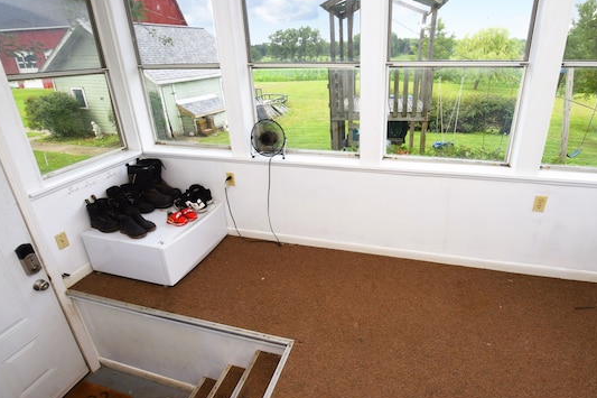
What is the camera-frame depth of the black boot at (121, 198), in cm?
231.2
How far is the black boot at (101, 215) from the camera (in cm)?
218.4
